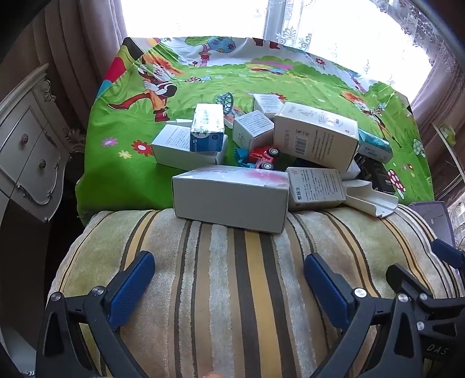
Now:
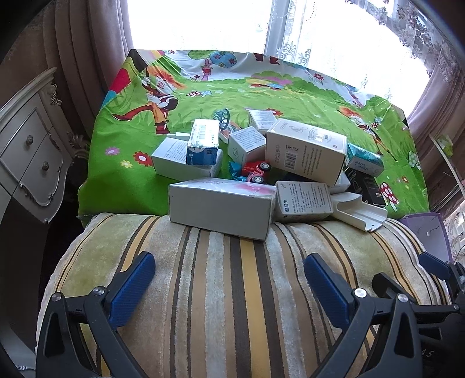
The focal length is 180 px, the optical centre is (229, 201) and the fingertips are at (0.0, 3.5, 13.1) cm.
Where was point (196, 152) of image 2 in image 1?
[200, 137]
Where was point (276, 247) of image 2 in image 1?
[284, 240]
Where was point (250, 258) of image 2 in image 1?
[256, 253]
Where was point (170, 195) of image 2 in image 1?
[174, 188]
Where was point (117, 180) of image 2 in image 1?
[116, 173]
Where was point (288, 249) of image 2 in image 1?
[296, 241]
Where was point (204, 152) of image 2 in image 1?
[209, 137]
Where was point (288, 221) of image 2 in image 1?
[298, 209]
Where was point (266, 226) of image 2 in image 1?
[283, 217]
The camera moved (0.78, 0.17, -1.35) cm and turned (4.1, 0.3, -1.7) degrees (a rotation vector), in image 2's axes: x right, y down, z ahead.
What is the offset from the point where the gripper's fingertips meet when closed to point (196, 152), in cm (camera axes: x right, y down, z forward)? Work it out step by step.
Same point in image 1: (200, 137)
Lens distortion: small
With the camera's turn undone = (200, 137) rotated by (-4.1, -0.3, 1.7) degrees = (201, 150)
Shift in x = 201 − 196 = 5 px, too small to triangulate
Estimated depth ≈ 18.0 cm
Right of the camera ≈ -3.5 cm
Down from the camera ≈ -5.1 cm
From the fingertips = (right, down, depth) − fingertips = (-3.5, -5.1, 18.0) − (0.0, 3.5, 13.1) = (-3.5, -8.6, 4.9) cm
Between the fingers? no
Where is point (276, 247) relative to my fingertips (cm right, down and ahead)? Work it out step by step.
Same point in image 1: (284, 240)
Lens distortion: too large to triangulate
Estimated depth ≈ 13.0 cm
Right of the camera ≈ 3.6 cm
Down from the camera ≈ 3.6 cm
From the fingertips = (right, down, depth) − fingertips = (3.6, 3.6, 13.0) − (0.0, 3.5, 13.1) = (3.6, 0.1, -0.1) cm
Between the fingers? maybe
